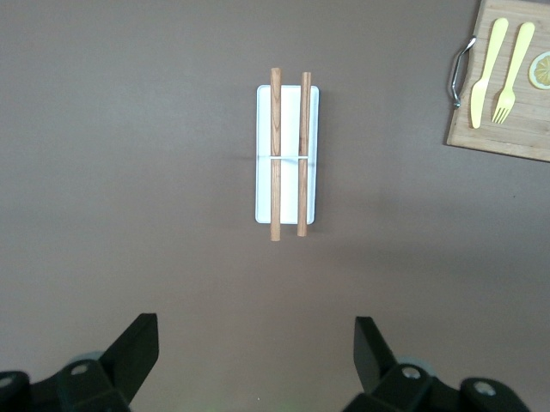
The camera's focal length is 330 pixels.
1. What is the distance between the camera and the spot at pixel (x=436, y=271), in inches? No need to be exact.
Looks like 25 inches.
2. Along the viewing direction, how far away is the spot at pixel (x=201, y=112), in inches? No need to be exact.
The depth is 23 inches.
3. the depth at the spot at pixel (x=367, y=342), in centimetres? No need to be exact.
13 centimetres or so.
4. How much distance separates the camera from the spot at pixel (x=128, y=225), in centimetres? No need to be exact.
Depth: 62 centimetres.
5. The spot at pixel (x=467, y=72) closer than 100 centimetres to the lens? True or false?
true
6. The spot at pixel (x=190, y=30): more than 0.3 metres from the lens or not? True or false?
true
